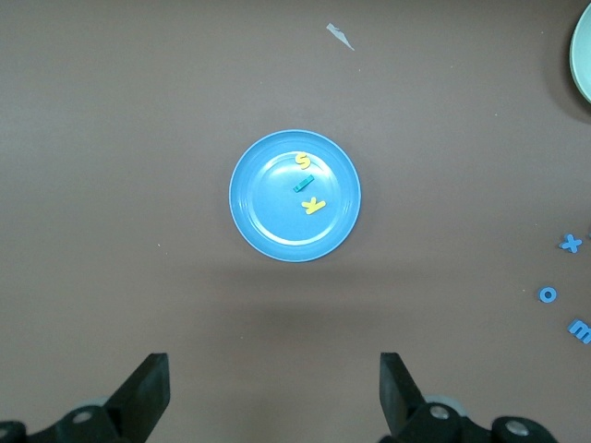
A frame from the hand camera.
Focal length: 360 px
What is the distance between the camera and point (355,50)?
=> The scene depth at point (355,50) is 21.1 inches.
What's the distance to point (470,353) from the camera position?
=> From where the picture was taken, point (470,353) is about 22.5 inches away.
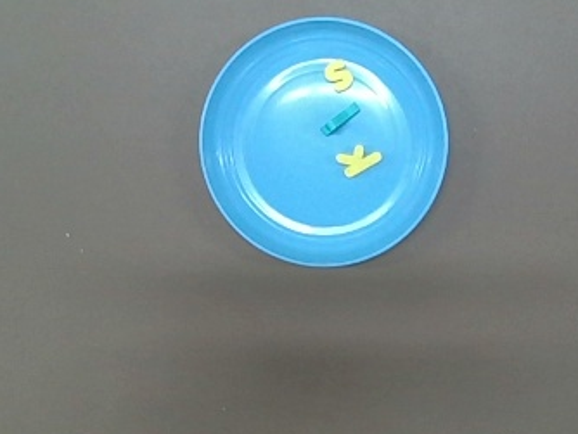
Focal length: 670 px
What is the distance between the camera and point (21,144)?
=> The scene depth at point (21,144) is 22.9 inches.
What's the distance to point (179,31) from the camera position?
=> From where the picture was taken, point (179,31) is about 21.9 inches away.
